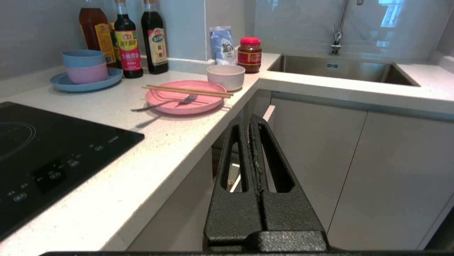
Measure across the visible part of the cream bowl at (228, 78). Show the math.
Physical span ≈ 10.8 cm
Edges: (207, 78), (244, 78)
Span in the image = 244 - 207 = 37 px
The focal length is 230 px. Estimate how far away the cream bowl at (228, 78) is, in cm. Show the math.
Distance = focal length · physical span / span in the image = 230 · 10.8 / 37 = 67.1 cm
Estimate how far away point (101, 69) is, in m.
0.697
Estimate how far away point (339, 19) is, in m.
1.151
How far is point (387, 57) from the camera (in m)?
1.147
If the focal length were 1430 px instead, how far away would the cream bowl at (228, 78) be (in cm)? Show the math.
Distance = focal length · physical span / span in the image = 1430 · 10.8 / 37 = 417.4 cm
